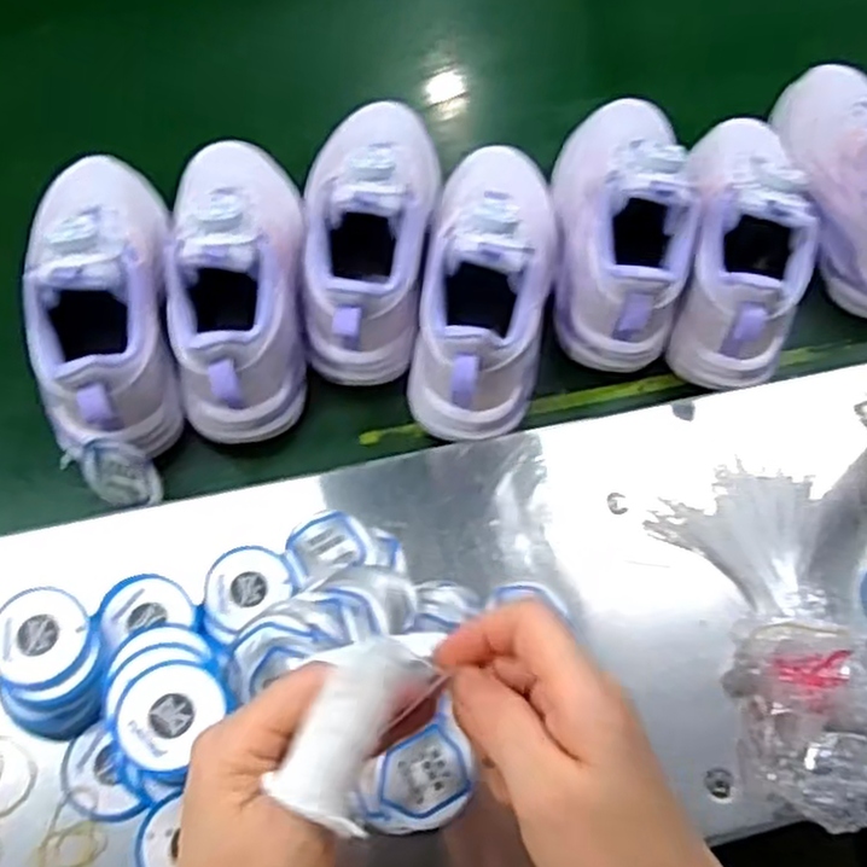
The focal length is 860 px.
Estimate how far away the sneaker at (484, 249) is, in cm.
53.6
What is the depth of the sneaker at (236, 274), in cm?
52.6
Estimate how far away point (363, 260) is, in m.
0.51
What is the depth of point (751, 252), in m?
0.52
